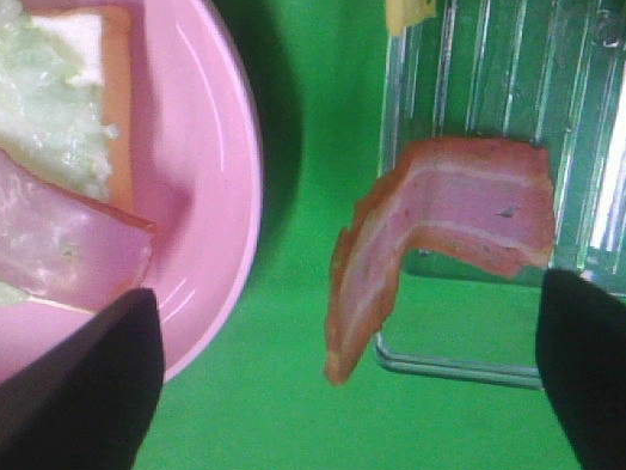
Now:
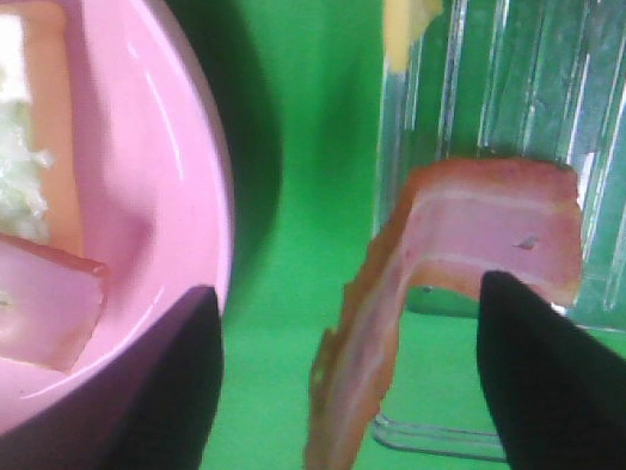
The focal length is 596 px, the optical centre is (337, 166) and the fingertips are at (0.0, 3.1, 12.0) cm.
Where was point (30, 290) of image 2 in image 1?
[92, 242]
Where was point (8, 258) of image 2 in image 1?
[76, 214]
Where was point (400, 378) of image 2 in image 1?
[401, 323]
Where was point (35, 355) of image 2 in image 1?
[91, 303]
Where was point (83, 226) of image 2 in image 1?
[133, 194]
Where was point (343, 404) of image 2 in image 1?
[353, 303]
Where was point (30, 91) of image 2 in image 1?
[103, 76]
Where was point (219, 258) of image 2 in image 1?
[251, 215]
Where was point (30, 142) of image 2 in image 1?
[101, 118]
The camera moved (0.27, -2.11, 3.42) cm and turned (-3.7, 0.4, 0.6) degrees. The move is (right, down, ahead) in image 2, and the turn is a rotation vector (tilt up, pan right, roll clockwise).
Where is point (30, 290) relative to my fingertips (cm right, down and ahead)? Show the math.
Match in image 1: (92, 242)
Lens distortion: small
Without the rotation = (92, 242) rotated by (3.7, -0.4, -0.6) degrees = (89, 206)
Disparity in y = 206 - 290 = -84 px
Pixels from centre = 206 - 166 = 40 px
Depth = (focal length * move down - pixels from centre * move ahead) / disparity = (596 * (-2.11) - 40 * 3.42) / (-84) = (-1257.56 - 136.8) / (-84) = -1394.36 / (-84) = 16.6 cm
Right of the camera = (x - centre x) * depth / focal length = (30 - 337) * 16.6 / 596 = -8.6 cm
Down from the camera = (y - centre y) * depth / focal length = (290 - 166) * 16.6 / 596 = 3.5 cm
Offset = (right, down, depth) - fingertips = (-8.6, 3.5, 16.6) - (0.0, 3.1, 12.0) = (-8.6, 0.4, 4.6) cm
Is that point where the fingertips would close? no
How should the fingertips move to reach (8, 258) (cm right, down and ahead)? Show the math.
Match in image 1: (76, 214)
Lens distortion: small
Without the rotation = (76, 214) rotated by (3.7, -0.4, -0.6) degrees = (72, 178)
Disparity in y = 178 - 258 = -80 px
Pixels from centre = 178 - 166 = 12 px
Depth = (focal length * move down - pixels from centre * move ahead) / disparity = (596 * (-2.11) - 12 * 3.42) / (-80) = (-1257.56 - 41.04) / (-80) = -1298.6 / (-80) = 16.2 cm
Right of the camera = (x - centre x) * depth / focal length = (8 - 337) * 16.2 / 596 = -8.9 cm
Down from the camera = (y - centre y) * depth / focal length = (258 - 166) * 16.2 / 596 = 2.5 cm
Offset = (right, down, depth) - fingertips = (-8.9, 2.5, 16.2) - (0.0, 3.1, 12.0) = (-8.9, -0.6, 4.2) cm
Is that point where the fingertips would close? no
